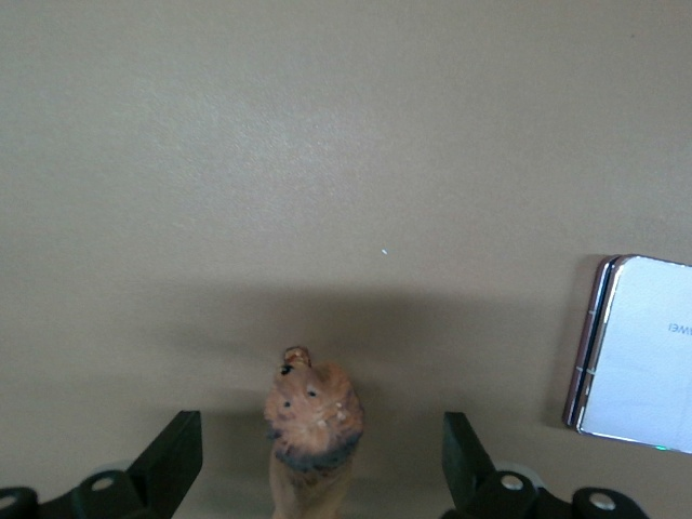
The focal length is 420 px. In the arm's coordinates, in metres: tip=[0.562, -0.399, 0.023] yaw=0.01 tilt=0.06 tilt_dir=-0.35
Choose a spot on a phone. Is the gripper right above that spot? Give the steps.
Phone: pixel (630, 388)
Where the gripper would land: (323, 422)
Error right in the image ≈ 0.140 m
Error up in the image ≈ 0.000 m
Image right, in the arm's axes = (cos(yaw), sin(yaw)) = (cos(0.01), sin(0.01)) = (1.000, 0.010)
Image up, in the arm's axes = (-sin(yaw), cos(yaw)) = (-0.010, 1.000)
Move = error right × image right + error up × image up = 0.140 × (1.000, 0.010) + 0.000 × (-0.010, 1.000) = (0.140, 0.001) m
New position = tip + move = (0.562, -0.399) + (0.140, 0.001) = (0.702, -0.398) m
Distance to move = √(0.140² + 0.001²) = 0.140 m
Lined up (within 0.02 m)? 0.140 ≥ 0.02, so no
